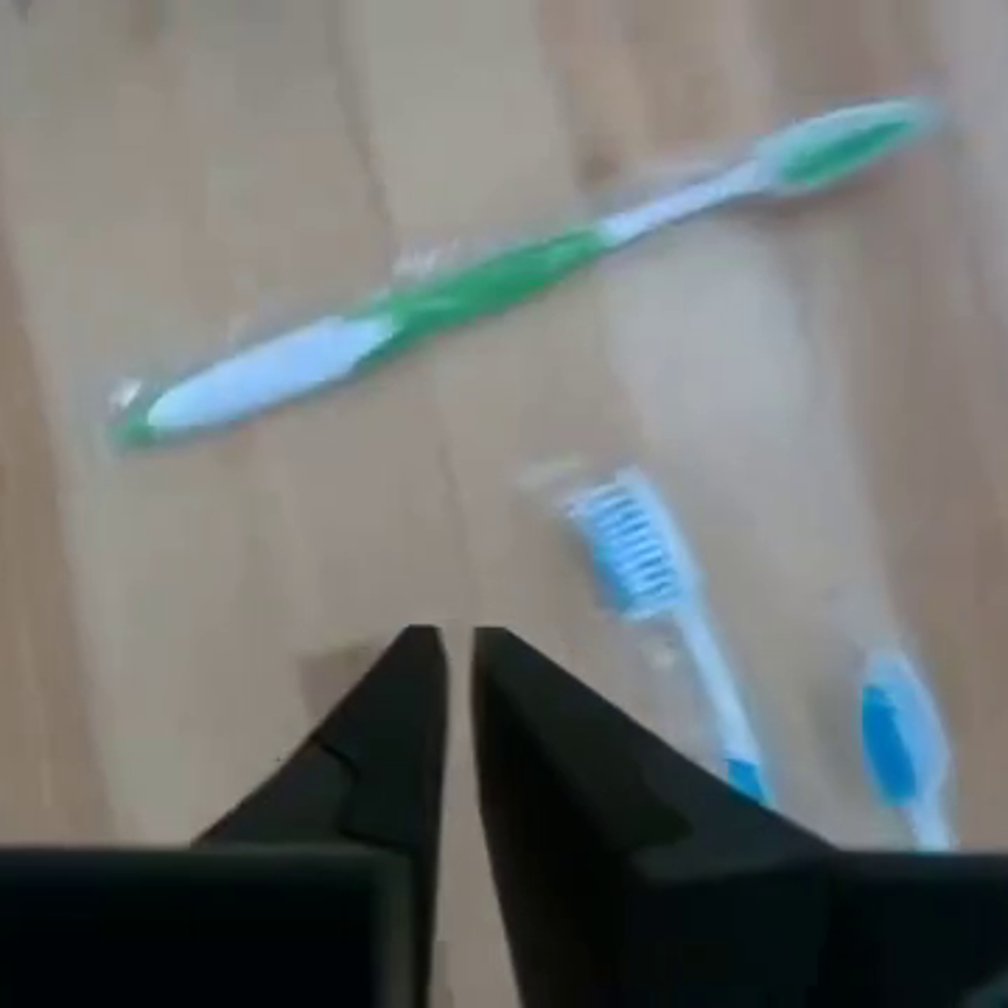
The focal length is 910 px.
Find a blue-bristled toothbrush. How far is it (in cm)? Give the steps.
Position in the image: (903, 718)
Endpoints: (866, 759), (948, 746)
Apparent span = sqrt((948 - 866)^2 + (759 - 746)^2) = 83 px
Physical span: about 1.7 cm
Distance from the camera = focal length * physical span / apparent span = 910 * 1.7 / 83 = 18.6 cm
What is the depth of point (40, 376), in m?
0.226
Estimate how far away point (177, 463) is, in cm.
22.0
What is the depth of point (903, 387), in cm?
19.5
